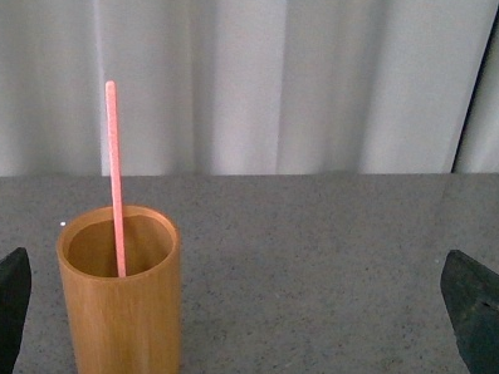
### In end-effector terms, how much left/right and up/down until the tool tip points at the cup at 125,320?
Left: 2 in / down: 7 in

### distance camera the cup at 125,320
About 13 in

